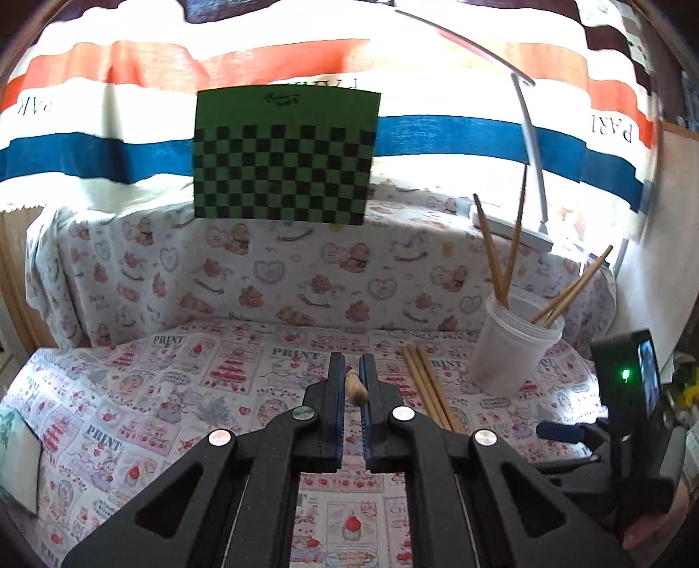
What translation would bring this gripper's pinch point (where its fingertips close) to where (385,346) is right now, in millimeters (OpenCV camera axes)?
(48, 33, 198)

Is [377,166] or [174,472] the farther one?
[377,166]

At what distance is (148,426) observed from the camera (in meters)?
0.171

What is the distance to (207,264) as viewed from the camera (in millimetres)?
284

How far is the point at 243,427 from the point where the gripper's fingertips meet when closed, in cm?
14.0

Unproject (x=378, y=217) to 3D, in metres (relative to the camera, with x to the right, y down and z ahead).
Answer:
(0.034, -0.081, 0.286)

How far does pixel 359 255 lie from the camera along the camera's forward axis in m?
0.296

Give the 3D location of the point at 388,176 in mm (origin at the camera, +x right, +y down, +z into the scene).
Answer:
(59, -168, 363)

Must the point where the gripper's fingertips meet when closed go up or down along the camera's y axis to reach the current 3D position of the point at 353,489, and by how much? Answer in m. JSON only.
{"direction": "down", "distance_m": 0.116}

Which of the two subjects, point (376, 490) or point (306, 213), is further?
point (306, 213)

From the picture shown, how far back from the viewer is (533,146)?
0.262 metres

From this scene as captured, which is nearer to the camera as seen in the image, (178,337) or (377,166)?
(178,337)

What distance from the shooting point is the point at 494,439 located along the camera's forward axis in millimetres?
63

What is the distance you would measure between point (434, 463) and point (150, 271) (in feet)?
1.202

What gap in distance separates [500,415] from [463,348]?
11.8 cm

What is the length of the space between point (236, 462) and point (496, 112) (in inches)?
18.58

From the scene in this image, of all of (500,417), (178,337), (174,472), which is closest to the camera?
(174,472)

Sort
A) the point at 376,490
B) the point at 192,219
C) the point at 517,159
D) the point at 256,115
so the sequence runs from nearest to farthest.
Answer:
the point at 376,490 < the point at 256,115 < the point at 192,219 < the point at 517,159

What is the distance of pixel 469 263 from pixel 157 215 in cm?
38.9

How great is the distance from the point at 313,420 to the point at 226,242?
25.3 centimetres

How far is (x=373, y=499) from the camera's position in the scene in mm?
158

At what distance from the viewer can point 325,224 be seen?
274mm

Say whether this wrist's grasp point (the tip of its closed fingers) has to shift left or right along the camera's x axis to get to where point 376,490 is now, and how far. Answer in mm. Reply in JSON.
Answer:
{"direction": "right", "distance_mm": 23}

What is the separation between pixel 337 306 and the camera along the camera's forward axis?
0.329m

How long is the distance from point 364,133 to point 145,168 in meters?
0.276

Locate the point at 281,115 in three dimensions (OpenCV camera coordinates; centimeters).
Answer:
(-5.8, -15.4, 19.3)

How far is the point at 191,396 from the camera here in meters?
0.214
